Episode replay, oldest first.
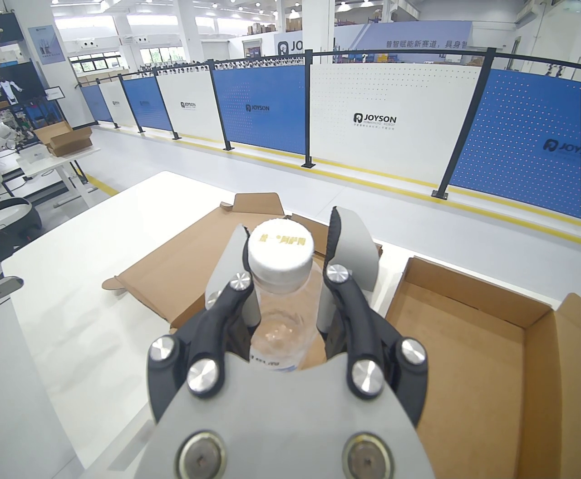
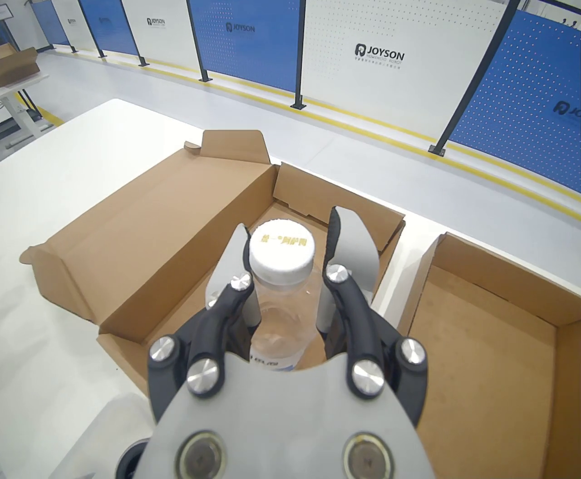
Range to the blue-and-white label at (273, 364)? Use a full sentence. The photo places the blue-and-white label at (273, 364) at a depth of 0.5 feet.
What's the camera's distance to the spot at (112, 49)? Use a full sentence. Relative to the camera, the spot at (112, 49) sits at a depth of 11.4 feet.
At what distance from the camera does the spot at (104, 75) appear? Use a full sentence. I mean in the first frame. The distance between the lens and the spot at (104, 75) is 15.0 feet.
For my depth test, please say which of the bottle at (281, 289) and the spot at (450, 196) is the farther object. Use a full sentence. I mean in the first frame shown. Between the bottle at (281, 289) and the spot at (450, 196), the more distant from the lens is the spot at (450, 196).
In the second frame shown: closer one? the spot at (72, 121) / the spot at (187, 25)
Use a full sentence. Between the spot at (72, 121) and the spot at (187, 25), the lens is nearest to the spot at (72, 121).
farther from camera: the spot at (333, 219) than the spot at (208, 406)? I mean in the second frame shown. Yes.
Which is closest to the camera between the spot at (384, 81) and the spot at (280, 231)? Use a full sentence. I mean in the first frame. Between the spot at (384, 81) and the spot at (280, 231), the one closer to the camera is the spot at (280, 231).
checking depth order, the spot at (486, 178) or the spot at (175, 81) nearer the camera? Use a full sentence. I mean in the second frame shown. Of the spot at (175, 81) and the spot at (486, 178), the one nearer the lens is the spot at (486, 178).
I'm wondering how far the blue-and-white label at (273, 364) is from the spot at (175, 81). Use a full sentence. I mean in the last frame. Going straight from the spot at (175, 81) to the blue-and-white label at (273, 364) covers 12.4 feet.
